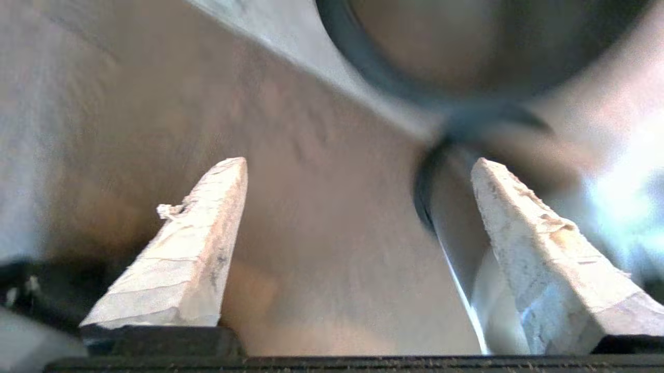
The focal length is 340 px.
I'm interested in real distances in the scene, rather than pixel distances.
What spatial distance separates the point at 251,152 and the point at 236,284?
263mm

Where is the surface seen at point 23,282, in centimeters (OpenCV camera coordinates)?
(-39.2, 11.8, 42.1)

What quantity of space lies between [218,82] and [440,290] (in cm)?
51.2

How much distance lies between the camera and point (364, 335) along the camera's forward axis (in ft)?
2.09

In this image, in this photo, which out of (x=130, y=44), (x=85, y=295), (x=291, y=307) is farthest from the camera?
(x=291, y=307)

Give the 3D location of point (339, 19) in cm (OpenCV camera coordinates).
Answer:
(0.9, -24.1, 47.5)

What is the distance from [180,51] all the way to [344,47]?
26.0 centimetres

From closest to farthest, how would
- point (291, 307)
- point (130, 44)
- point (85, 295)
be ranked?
1. point (85, 295)
2. point (130, 44)
3. point (291, 307)

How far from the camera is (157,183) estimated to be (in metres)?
0.60

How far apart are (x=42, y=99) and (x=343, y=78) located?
530 millimetres

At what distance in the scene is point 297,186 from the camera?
22.26 inches

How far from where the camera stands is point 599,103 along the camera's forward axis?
46.7 centimetres

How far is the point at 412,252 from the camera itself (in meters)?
0.57

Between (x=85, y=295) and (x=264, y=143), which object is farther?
(x=264, y=143)

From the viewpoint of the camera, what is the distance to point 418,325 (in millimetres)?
613

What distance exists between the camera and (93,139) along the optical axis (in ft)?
1.94

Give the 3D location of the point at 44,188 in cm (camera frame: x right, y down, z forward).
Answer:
(-55.5, -0.2, 64.0)

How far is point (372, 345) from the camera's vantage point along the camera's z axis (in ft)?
2.11

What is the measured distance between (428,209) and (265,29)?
0.37m

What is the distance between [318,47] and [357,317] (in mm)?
477

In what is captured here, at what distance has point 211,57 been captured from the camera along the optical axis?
1.720 feet

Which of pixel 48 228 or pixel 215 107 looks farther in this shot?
pixel 48 228
